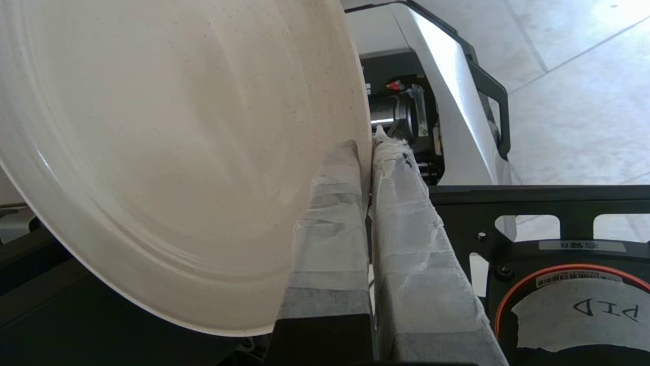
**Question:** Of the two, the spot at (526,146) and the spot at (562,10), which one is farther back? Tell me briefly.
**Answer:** The spot at (526,146), I'd say.

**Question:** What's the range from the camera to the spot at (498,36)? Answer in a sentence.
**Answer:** I'd estimate 0.970 metres.

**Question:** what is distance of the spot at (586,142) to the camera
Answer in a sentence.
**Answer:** The camera is 0.991 metres from the spot at (586,142).

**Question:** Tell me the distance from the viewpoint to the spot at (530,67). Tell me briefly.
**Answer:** Estimated at 0.972 metres.

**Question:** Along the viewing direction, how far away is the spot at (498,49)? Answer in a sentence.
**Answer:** It's roughly 0.984 metres from the lens.

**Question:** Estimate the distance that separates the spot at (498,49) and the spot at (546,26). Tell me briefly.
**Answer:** Estimated: 0.111 metres.

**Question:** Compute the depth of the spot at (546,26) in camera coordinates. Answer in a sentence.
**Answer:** The spot at (546,26) sits about 0.925 metres away.

